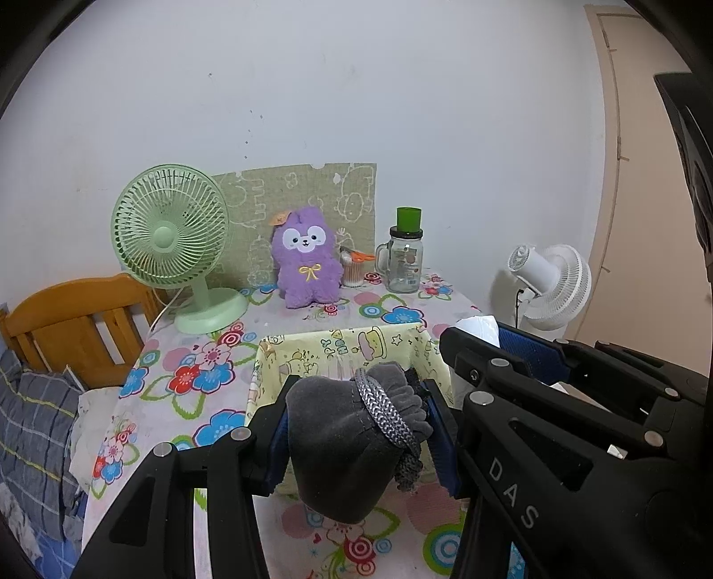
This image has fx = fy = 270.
How far does the camera sit from the green cap at [408, 220]?
Options: 11 inches | 77 inches | 21 inches | 40 inches
21 inches
Under 10 inches from the camera, the purple plush toy at [308, 258]?
Options: No | Yes
No
what depth is the grey pouch at [343, 450] at
Options: 2 inches | 3 inches
3 inches
How far into the scene is the yellow fabric basket at [312, 352], counting from the camera?
Options: 4 inches | 7 inches | 21 inches | 12 inches
12 inches
